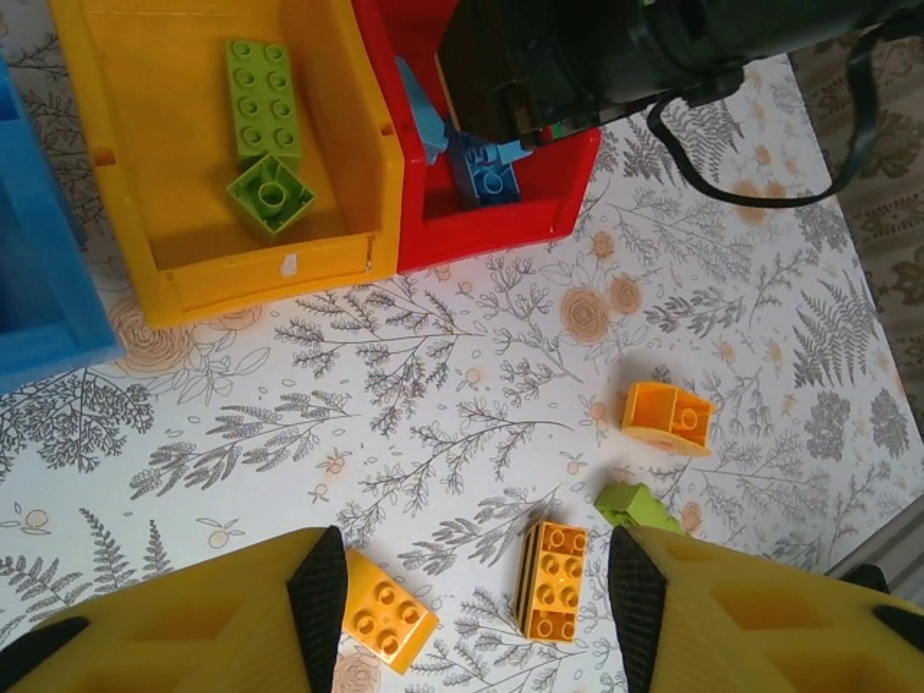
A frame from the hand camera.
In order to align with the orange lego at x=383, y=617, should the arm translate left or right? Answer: left
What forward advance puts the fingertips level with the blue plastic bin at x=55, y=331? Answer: ~11.6 cm
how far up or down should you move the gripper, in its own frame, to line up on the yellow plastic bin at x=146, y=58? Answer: 8.1 cm up
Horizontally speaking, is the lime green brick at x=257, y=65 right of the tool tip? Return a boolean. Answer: false
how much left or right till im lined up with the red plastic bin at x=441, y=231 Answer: 1.6 cm left
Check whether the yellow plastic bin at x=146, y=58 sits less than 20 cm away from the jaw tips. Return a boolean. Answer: false
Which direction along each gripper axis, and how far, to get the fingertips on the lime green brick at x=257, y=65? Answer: 11.2 cm left, 7.7 cm up and 25.8 cm forward
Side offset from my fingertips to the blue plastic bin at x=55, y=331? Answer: 15.3 cm left
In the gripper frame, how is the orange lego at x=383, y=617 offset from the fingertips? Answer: 4.3 cm left, 16.6 cm down and 11.9 cm forward
